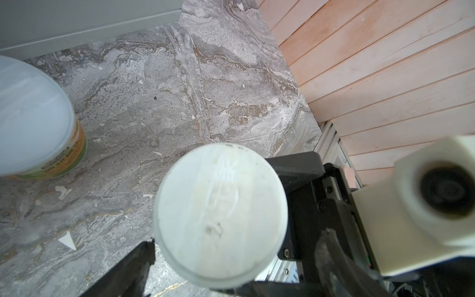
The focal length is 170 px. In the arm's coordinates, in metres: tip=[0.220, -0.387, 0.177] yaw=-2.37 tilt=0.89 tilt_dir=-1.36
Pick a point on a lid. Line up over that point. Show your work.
Lid: at (220, 207)
Spot straight below the gripper: (231, 249)
Gap right in the image ≈ -0.016 m
Gap up in the image ≈ 0.022 m
Image right, in the arm's axes = (cos(yaw), sin(yaw)) = (cos(-2.37), sin(-2.37)) = (-0.717, -0.697)
Image up, in the arm's axes = (-sin(yaw), cos(yaw)) = (0.697, -0.717)
Move = gap right × image right + gap up × image up = -0.016 × (-0.717, -0.697) + 0.022 × (0.697, -0.717) = (0.027, -0.005) m
Goal = tip + move = (0.220, -0.387) + (0.027, -0.005) = (0.247, -0.392) m
Distance to move = √(0.027² + (-0.005)²) = 0.027 m
Lined up before moving (within 0.02 m)? 0.027 ≥ 0.02, so no
